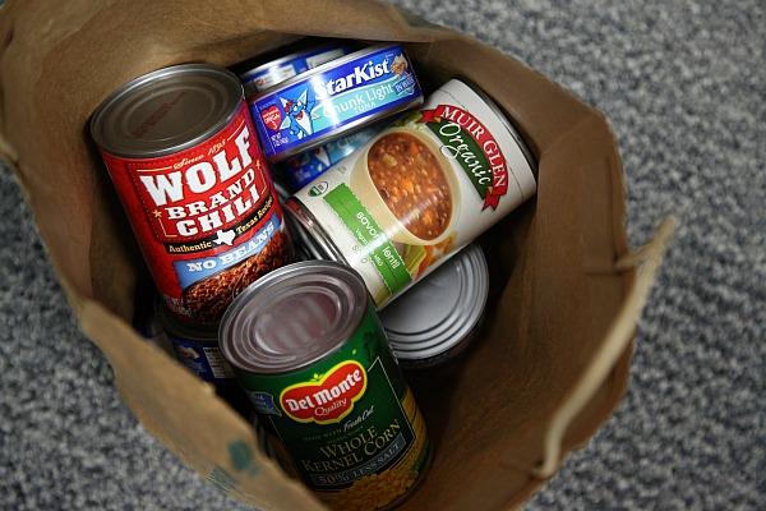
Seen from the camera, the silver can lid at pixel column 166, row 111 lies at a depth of 0.68 meters.
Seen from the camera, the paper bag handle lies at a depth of 0.55 meters.
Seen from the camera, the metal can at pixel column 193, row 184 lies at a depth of 0.65 meters.
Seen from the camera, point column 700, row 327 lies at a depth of 0.73 meters.
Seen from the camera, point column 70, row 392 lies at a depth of 0.69 meters.
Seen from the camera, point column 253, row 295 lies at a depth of 0.68 meters.
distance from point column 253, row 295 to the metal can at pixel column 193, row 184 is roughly 0.06 meters
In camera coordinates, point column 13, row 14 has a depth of 0.61 meters.
